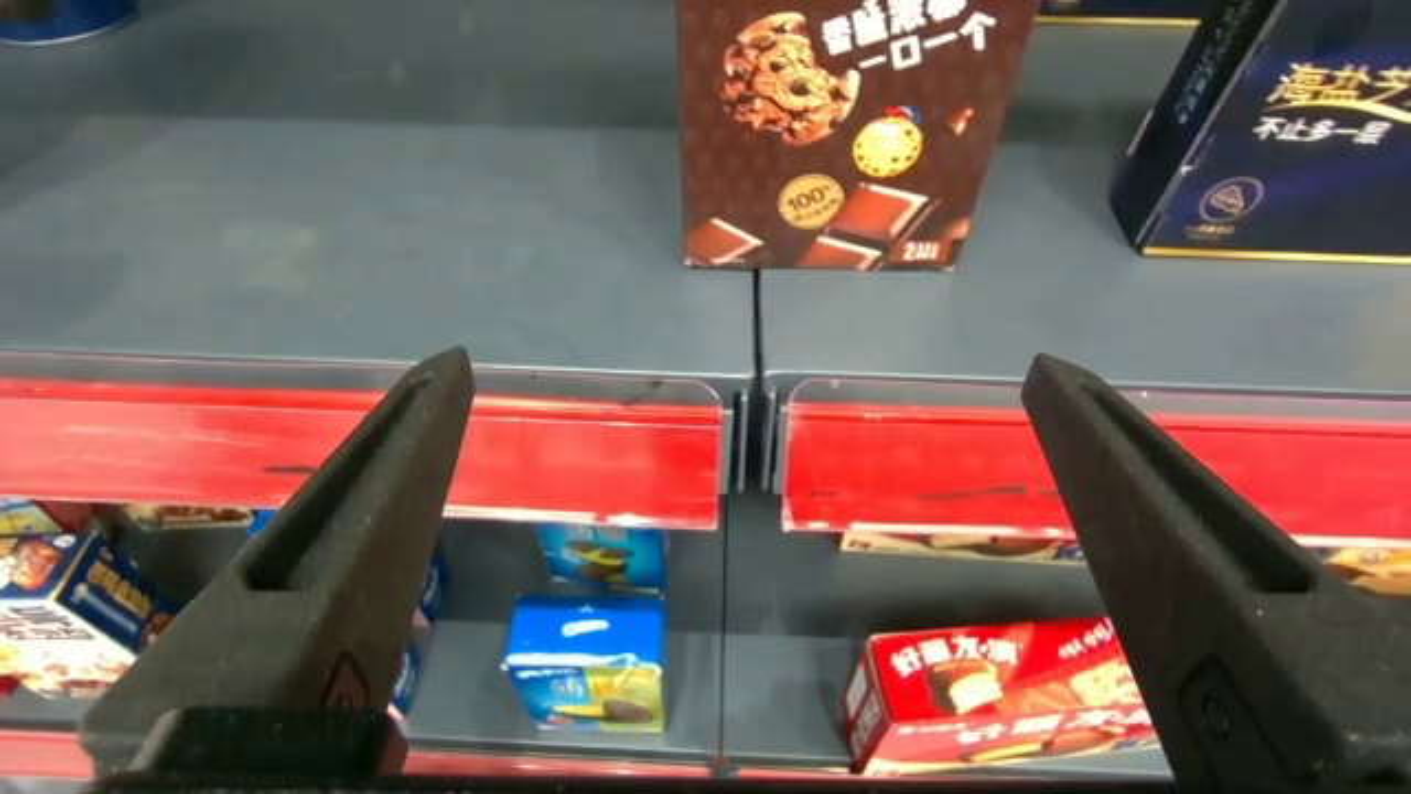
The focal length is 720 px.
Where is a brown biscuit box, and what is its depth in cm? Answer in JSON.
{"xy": [849, 122], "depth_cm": 21.1}
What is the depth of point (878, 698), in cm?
47.8
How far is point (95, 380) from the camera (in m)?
0.23
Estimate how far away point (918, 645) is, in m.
0.49
